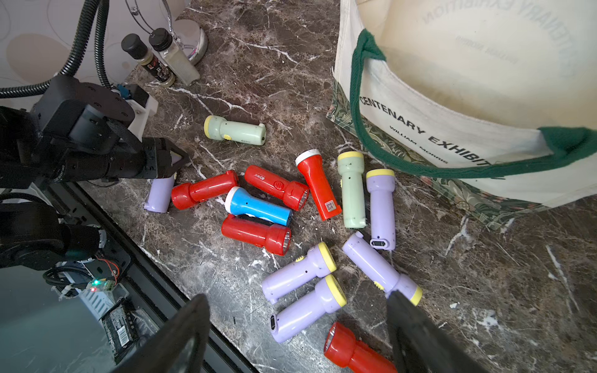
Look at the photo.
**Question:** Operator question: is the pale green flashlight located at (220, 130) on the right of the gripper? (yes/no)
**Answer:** No.

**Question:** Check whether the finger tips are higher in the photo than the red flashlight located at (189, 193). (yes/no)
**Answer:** No.

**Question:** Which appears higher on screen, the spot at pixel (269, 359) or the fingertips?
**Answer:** In the image, the fingertips appear higher than the spot at pixel (269, 359).

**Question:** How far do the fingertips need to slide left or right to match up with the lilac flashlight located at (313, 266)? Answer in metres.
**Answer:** 0.023 metres to the right, approximately.

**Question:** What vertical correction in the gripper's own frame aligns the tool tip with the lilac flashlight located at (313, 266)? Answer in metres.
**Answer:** It's 0.161 metres down.

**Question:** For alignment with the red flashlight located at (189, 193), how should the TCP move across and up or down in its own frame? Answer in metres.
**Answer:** You'd move 0.205 metres to the left and 0.100 metres down.

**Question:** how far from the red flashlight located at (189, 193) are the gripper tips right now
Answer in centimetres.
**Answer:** That's about 36.0 centimetres.

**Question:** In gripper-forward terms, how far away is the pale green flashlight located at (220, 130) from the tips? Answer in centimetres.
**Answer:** Approx. 35.6 centimetres.

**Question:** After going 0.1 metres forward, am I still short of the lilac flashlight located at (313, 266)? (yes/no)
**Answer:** Yes.

